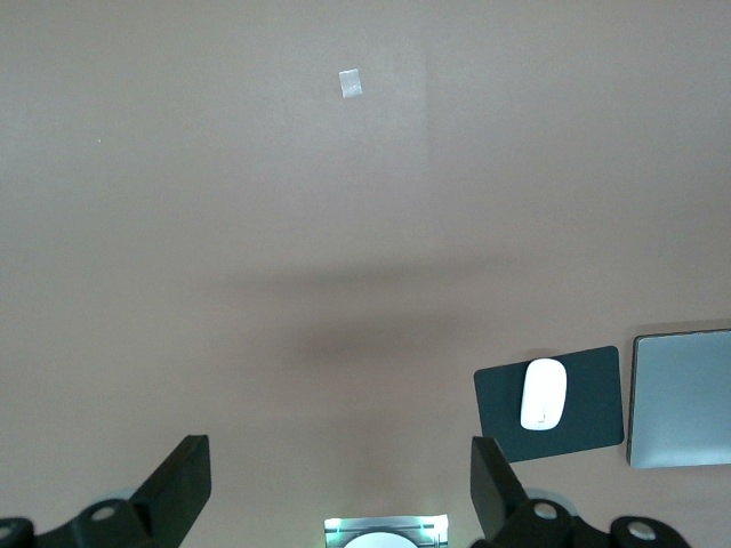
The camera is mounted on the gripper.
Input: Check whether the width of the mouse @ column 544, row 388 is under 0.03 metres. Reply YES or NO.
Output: NO.
